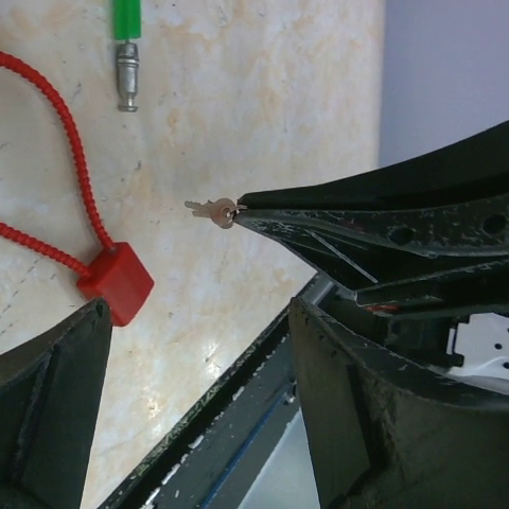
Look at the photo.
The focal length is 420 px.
If the camera image were accidentally flipped horizontally once, which side of the gripper would the red lock seen at <121, 280> be on, left or right? right
From the camera's view, to catch the thin metal key seen at <220, 211> before it topples sideways into the red lock seen at <121, 280>, put the support on its left or right side? left
